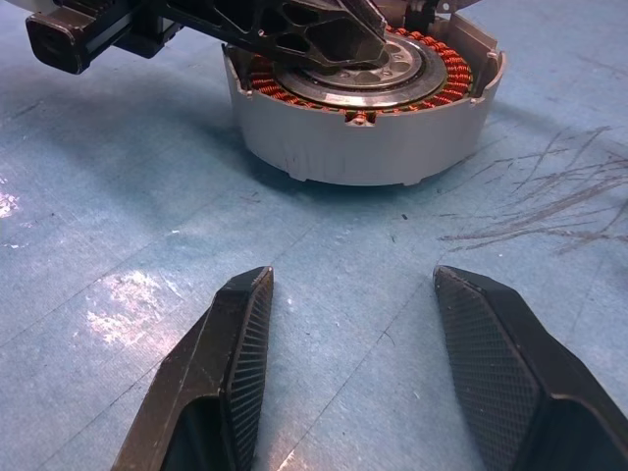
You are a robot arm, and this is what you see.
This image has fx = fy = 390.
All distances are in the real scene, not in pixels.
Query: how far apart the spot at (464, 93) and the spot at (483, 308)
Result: Roughly 3.2 inches.
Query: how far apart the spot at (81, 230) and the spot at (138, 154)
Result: Roughly 1.5 inches.
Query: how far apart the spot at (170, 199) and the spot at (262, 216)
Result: Roughly 1.3 inches.
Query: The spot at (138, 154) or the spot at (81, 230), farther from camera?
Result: Farther: the spot at (138, 154)
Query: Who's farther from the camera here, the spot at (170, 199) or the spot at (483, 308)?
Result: The spot at (170, 199).
